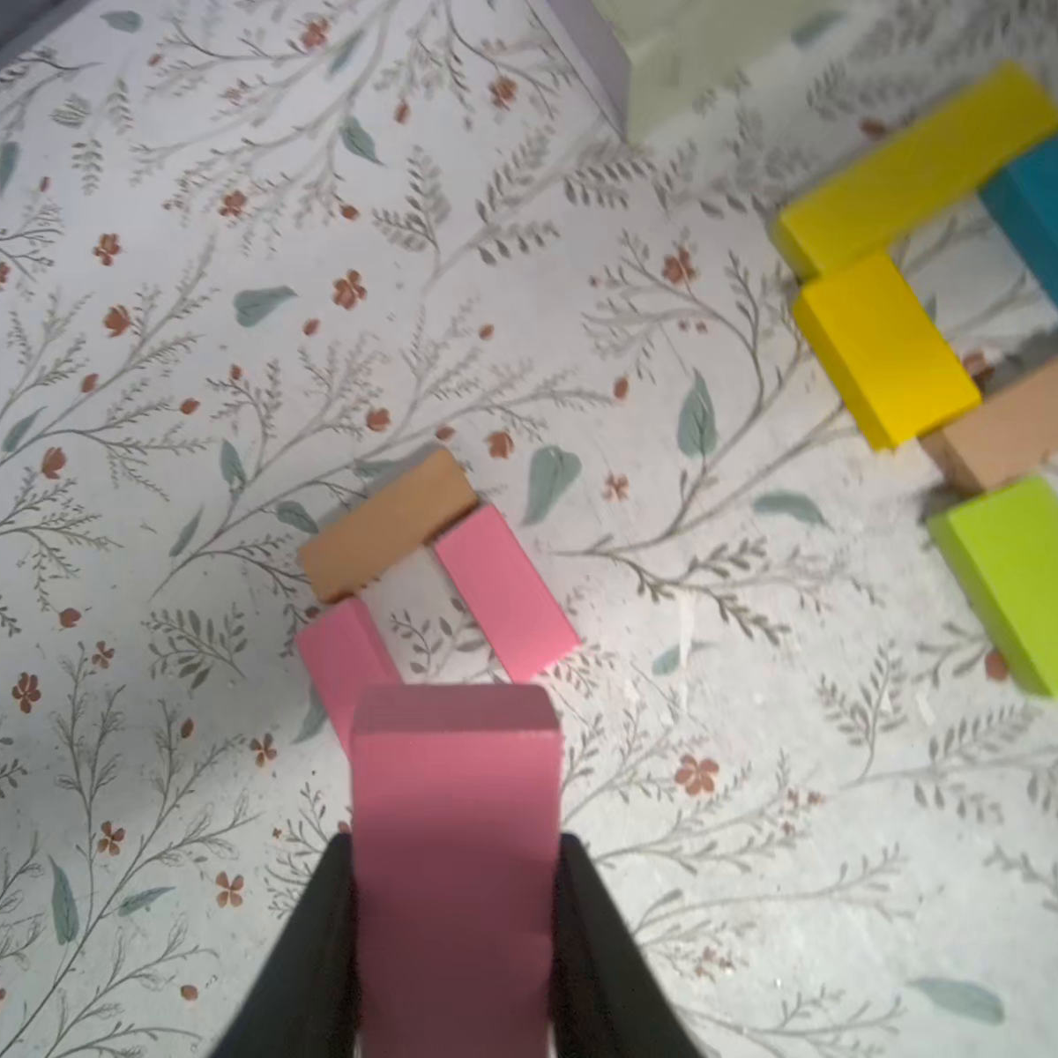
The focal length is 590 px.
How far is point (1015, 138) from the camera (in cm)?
20.2
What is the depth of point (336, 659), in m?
0.234
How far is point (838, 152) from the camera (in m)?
0.229
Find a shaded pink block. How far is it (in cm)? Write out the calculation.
Location: (343, 651)
Endpoints: (317, 692), (390, 657)
Apparent span = √((390 − 317)² + (692 − 657)²) = 81 px
Physical span ≈ 3.2 cm
Distance = focal length × physical span ÷ apparent span = 590 × 3.2 ÷ 81 = 23.3 cm
